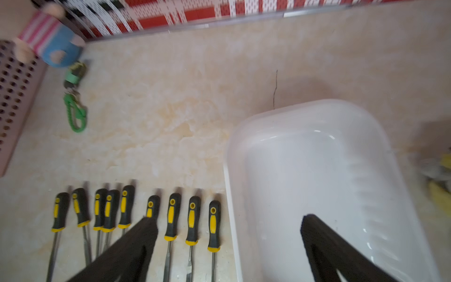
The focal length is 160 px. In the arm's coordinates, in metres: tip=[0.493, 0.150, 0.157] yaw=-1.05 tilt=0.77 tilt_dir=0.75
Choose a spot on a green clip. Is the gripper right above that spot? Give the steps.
Green clip: pixel (71, 102)
Going straight down, the gripper lands at: (247, 206)
Error right in the picture ≈ -0.366 m
Error up in the picture ≈ 0.181 m
Picture right, in the arm's axes = (cos(yaw), sin(yaw)) = (cos(-1.05), sin(-1.05)) = (0.498, -0.867)
Picture up, in the arm's axes = (-sin(yaw), cos(yaw)) = (0.867, 0.498)
Move = error right · picture right + error up · picture up = -0.366 · (0.498, -0.867) + 0.181 · (0.867, 0.498) = (-0.025, 0.407) m
Goal = tip + move = (0.493, 0.150) + (-0.025, 0.407) = (0.468, 0.557) m
Length of the move = √((-0.025)² + 0.407²) = 0.408 m
Lined up (within 0.02 m)? 0.408 ≥ 0.02, so no
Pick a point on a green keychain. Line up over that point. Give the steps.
Green keychain: pixel (77, 69)
Going straight down, the gripper lands at: (247, 206)
Error right in the picture ≈ -0.354 m
Error up in the picture ≈ 0.246 m
Picture right, in the arm's axes = (cos(yaw), sin(yaw)) = (cos(-1.05), sin(-1.05)) = (0.498, -0.867)
Picture up, in the arm's axes = (-sin(yaw), cos(yaw)) = (0.867, 0.498)
Move = error right · picture right + error up · picture up = -0.354 · (0.498, -0.867) + 0.246 · (0.867, 0.498) = (0.037, 0.429) m
Goal = tip + move = (0.493, 0.150) + (0.037, 0.429) = (0.530, 0.579) m
Length of the move = √(0.037² + 0.429²) = 0.431 m
Already lined up (within 0.02 m)? 0.431 ≥ 0.02, so no
